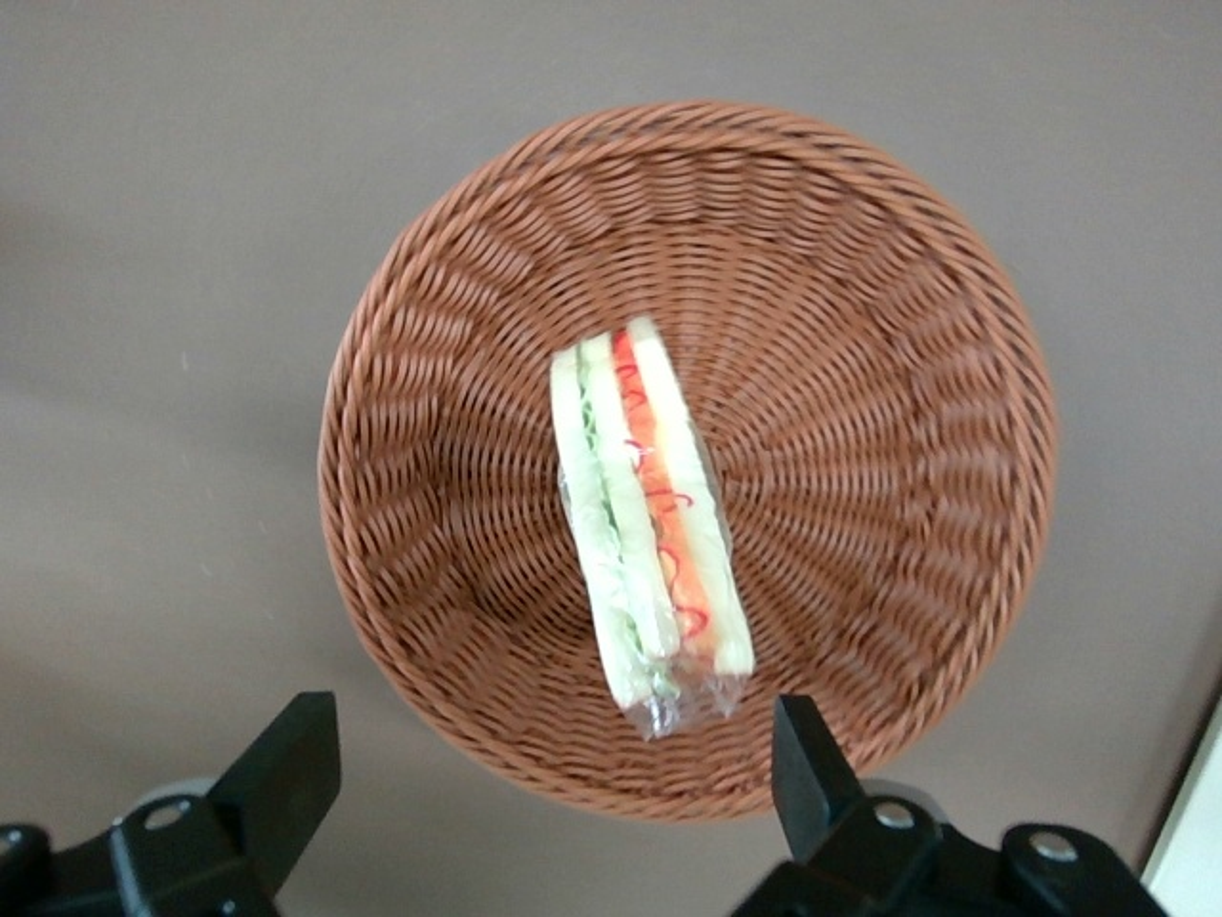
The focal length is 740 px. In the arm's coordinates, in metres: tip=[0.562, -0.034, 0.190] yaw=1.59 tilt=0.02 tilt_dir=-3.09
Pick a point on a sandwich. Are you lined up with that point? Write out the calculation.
Sandwich: pixel (650, 526)
Going straight down, the gripper lands at: (578, 586)
Error right in the picture ~ 0.024 m
Error up in the picture ~ 0.019 m
Picture right, in the arm's axes = (cos(yaw), sin(yaw)) = (cos(1.59), sin(1.59)) = (-0.019, 1.000)
Picture up, in the arm's axes = (-sin(yaw), cos(yaw)) = (-1.000, -0.019)
Move = error right * picture right + error up * picture up = 0.024 * (-0.019, 1.000) + 0.019 * (-1.000, -0.019) = (-0.019, 0.024) m
Goal = tip + move = (0.562, -0.034) + (-0.019, 0.024) = (0.543, -0.010) m
Distance to move = sqrt((-0.019)**2 + 0.024**2) = 0.031 m
Lined up (within 0.02 m)? 0.031 >= 0.02, so no
